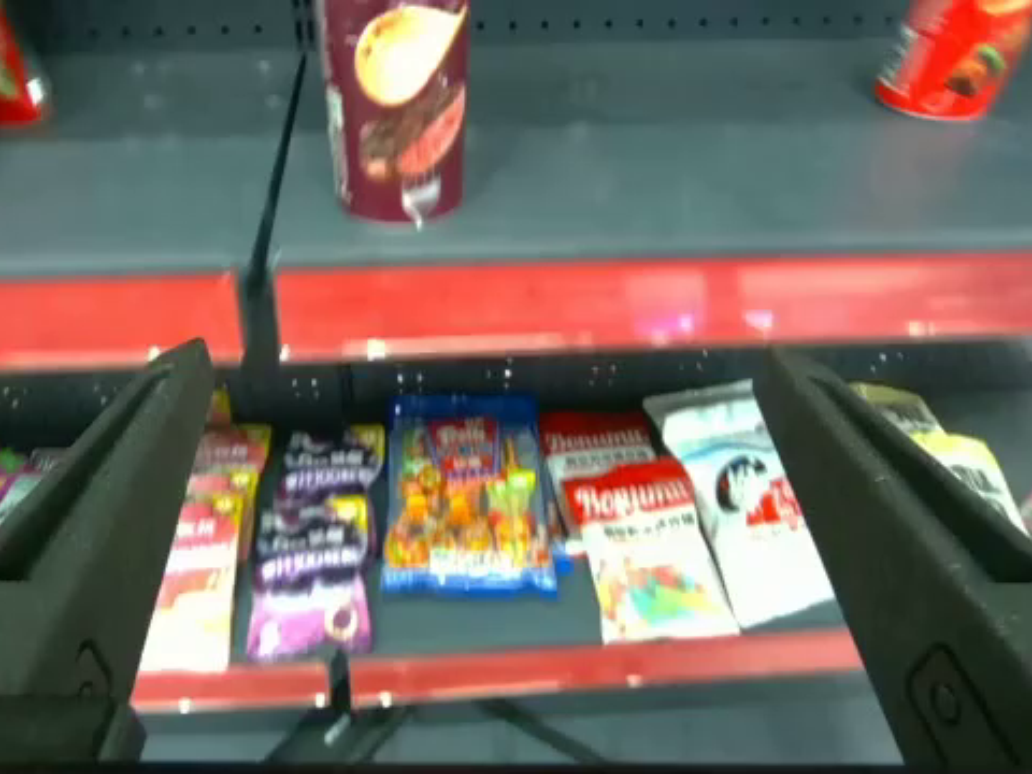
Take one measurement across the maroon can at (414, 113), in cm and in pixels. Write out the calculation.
True size ≈ 6.2 cm
Opposite edges: (327, 113), (467, 113)
Apparent size = 467 - 327 = 140 px
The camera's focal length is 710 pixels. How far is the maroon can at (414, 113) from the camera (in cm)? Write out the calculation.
Depth = focal length * true size / apparent size = 710 * 6.2 / 140 = 31.4 cm
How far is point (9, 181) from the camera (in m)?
0.379
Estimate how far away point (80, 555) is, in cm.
8.2
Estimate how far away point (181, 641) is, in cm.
59.9
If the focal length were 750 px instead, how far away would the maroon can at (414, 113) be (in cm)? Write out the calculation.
Depth = focal length * true size / apparent size = 750 * 6.2 / 140 = 33.2 cm
